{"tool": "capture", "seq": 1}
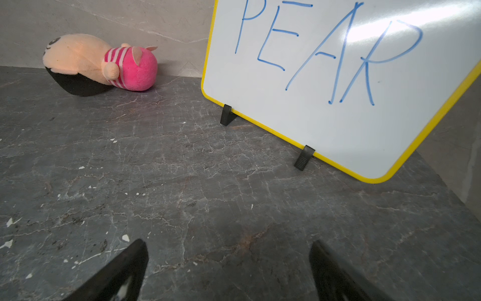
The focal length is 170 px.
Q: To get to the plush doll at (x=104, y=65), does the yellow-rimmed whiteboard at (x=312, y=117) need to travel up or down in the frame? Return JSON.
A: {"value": "up"}
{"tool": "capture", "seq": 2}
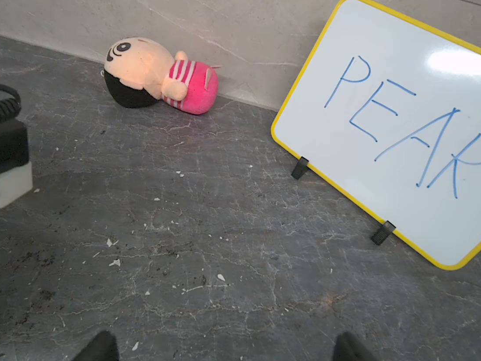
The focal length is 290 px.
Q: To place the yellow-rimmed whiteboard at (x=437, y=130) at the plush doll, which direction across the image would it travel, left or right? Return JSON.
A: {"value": "left"}
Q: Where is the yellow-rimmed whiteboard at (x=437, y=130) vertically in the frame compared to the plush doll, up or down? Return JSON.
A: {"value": "down"}
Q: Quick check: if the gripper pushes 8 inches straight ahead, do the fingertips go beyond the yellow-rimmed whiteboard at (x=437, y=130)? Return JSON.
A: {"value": false}
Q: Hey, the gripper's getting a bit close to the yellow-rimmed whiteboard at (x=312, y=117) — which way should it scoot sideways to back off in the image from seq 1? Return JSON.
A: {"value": "left"}
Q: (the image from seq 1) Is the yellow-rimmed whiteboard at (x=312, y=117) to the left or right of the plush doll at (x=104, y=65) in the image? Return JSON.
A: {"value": "right"}
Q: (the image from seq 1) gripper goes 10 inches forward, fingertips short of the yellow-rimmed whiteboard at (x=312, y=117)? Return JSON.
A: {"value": false}
